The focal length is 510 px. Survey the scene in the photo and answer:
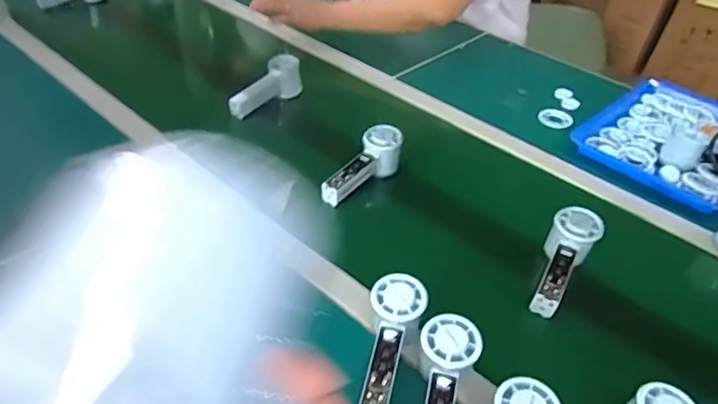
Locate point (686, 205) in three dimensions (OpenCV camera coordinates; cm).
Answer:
(48.5, 0.8, 78.6)

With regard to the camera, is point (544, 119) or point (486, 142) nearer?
point (486, 142)

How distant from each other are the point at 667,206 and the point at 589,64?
1.78 m

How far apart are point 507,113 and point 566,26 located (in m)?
1.45

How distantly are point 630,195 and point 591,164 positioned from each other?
0.298 ft

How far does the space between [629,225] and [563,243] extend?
0.852 feet

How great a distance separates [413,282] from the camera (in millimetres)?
541

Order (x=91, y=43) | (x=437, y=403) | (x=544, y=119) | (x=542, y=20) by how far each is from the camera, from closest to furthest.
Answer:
(x=437, y=403) < (x=544, y=119) < (x=91, y=43) < (x=542, y=20)

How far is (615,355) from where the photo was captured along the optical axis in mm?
634

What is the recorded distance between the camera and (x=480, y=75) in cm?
107.6

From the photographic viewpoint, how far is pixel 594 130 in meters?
0.92

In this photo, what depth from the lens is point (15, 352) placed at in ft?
2.32

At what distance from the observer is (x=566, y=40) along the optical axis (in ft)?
7.29

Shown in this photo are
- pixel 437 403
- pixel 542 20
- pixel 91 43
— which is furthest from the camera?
pixel 542 20

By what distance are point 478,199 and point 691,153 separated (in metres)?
0.35

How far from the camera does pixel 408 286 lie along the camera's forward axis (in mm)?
536

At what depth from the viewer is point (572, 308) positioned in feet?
2.21

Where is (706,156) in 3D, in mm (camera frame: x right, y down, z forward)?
(543, -68, 837)

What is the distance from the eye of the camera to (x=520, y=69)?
43.16 inches

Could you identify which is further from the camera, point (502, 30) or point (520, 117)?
point (502, 30)

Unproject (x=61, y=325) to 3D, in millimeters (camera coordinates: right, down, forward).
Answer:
(-454, 189, 752)

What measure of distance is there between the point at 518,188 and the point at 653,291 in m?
0.27

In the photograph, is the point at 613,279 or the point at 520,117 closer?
the point at 613,279
